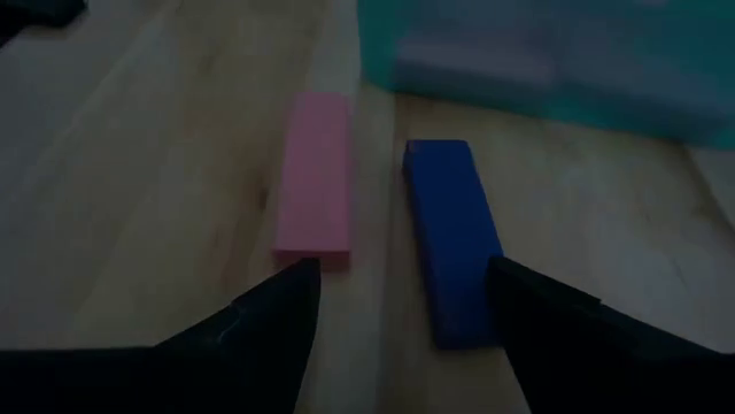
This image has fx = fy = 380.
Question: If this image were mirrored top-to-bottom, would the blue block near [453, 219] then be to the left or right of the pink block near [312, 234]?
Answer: Right.

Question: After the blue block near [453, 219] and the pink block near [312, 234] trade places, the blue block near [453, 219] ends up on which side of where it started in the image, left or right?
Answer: Left.

